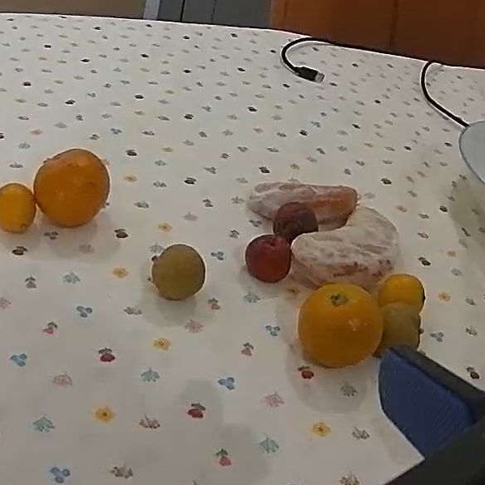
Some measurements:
Which way, right or left in the image, would the brownish-green fruit seen at (178, 272) be shoved if the big orange seen at (71, 185) were pushed straight into it?
Answer: right
If you tore the picture into two strips with a vertical tear separating the brownish-green fruit seen at (178, 272) from the big orange seen at (71, 185), which strip would the big orange seen at (71, 185) be on, the left or right strip?
Answer: left
